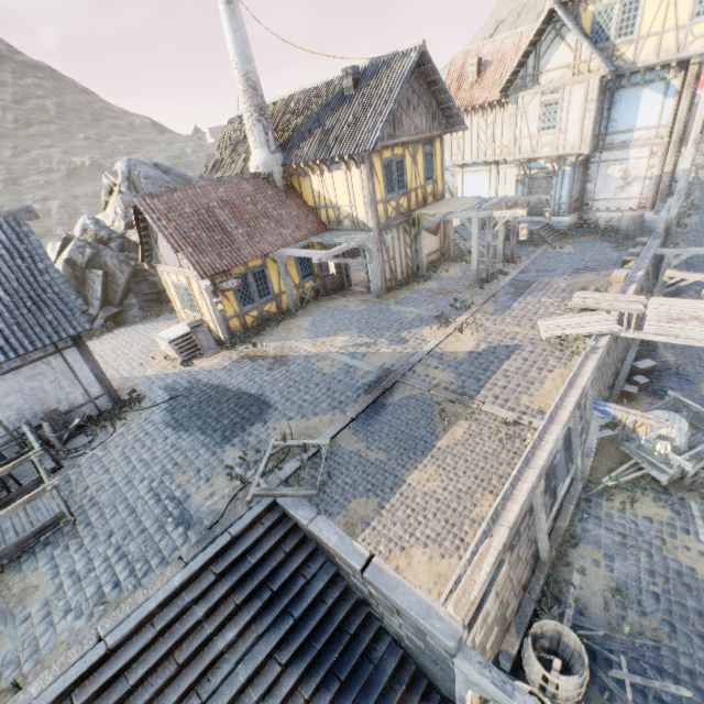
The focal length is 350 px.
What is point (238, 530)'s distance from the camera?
22.6ft

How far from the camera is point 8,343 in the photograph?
8.77m

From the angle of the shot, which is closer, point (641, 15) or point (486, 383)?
point (486, 383)

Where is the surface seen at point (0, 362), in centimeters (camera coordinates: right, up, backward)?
(-858, -26, -859)

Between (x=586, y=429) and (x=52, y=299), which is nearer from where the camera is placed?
(x=52, y=299)

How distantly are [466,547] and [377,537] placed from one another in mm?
1535

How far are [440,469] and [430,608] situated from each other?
265 centimetres

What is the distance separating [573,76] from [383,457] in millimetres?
19678

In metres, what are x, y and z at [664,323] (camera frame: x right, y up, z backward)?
(8.97, 0.80, -10.09)

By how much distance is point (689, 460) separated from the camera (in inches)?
345

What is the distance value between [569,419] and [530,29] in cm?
2216

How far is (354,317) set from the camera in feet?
48.1

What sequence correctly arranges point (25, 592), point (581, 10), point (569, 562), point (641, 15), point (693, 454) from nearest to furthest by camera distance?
point (25, 592)
point (569, 562)
point (693, 454)
point (641, 15)
point (581, 10)

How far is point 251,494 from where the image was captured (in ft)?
24.3

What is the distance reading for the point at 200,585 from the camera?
628 cm

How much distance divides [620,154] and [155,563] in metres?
23.9

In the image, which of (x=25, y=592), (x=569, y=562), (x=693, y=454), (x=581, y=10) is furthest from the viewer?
(x=581, y=10)

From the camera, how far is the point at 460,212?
48.1ft

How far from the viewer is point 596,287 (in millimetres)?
13047

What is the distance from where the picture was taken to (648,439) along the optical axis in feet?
30.2

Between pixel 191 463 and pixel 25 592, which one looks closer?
pixel 25 592

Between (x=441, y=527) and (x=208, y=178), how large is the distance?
21224mm

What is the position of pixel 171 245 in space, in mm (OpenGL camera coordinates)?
(-6358, 3729, -12367)
